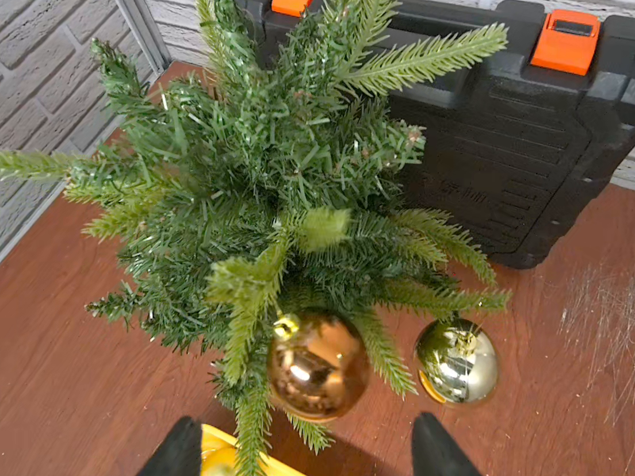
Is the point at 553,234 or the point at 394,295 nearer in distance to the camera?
the point at 394,295

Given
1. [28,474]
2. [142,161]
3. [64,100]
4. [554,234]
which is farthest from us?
[64,100]

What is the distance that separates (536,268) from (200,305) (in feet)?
1.402

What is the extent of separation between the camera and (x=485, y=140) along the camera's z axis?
1.122 ft

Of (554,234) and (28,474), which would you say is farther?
(28,474)

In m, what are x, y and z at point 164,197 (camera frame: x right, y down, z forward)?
(-0.073, -0.018, 0.181)

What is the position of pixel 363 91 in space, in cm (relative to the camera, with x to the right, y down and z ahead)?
(2.6, -7.8, 21.6)

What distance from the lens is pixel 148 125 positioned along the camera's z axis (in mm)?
181

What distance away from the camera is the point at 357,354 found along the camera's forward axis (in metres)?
0.177

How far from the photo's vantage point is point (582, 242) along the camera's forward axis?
49.9cm

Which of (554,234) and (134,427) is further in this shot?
(134,427)

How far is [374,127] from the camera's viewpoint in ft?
0.680

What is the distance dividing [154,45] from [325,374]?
825 millimetres

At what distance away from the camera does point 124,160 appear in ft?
0.562

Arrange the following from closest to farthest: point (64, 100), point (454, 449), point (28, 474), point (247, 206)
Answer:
point (454, 449)
point (247, 206)
point (28, 474)
point (64, 100)

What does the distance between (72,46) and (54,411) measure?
0.569 metres

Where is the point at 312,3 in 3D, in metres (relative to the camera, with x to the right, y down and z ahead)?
(-0.005, -0.198, 0.339)

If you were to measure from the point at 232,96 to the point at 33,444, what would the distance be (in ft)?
1.640

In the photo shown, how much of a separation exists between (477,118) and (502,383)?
277 mm

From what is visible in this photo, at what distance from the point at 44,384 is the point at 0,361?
3.27 inches

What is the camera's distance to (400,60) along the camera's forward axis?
20.6 centimetres

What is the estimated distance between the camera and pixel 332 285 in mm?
275

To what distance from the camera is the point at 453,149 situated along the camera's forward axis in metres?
0.368
